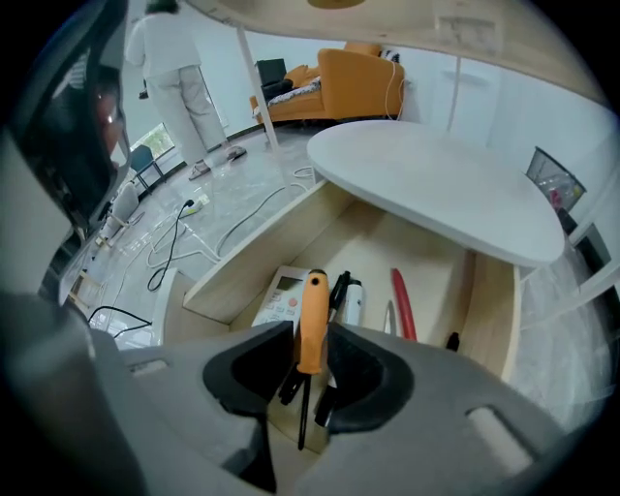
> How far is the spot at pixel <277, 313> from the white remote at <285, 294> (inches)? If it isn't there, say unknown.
0.9 inches.
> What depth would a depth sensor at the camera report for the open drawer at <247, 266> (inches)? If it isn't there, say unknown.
5.7 inches.
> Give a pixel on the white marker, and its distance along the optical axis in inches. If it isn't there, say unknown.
<355, 299>, 5.5 inches
